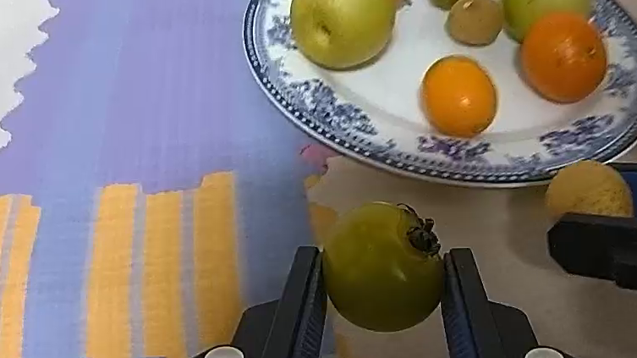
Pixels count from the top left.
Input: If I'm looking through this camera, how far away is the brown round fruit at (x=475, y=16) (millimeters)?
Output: 252 millimeters
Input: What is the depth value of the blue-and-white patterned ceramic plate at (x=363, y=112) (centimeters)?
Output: 21.6 centimeters
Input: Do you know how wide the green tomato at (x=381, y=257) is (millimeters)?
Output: 26 millimeters
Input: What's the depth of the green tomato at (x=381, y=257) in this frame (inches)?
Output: 4.2 inches
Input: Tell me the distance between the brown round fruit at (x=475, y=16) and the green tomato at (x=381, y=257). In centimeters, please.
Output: 17.4 centimeters
